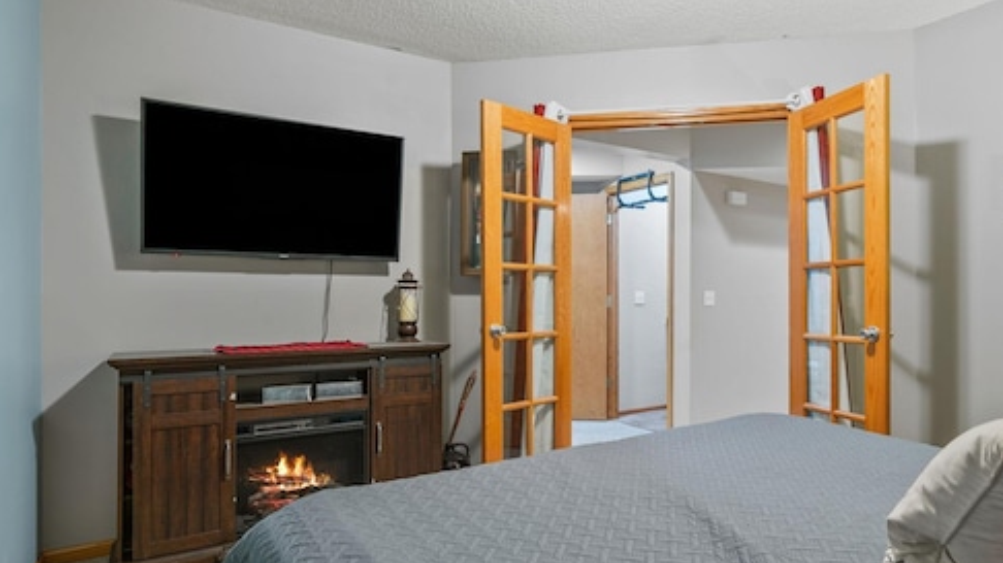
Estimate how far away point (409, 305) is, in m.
3.354
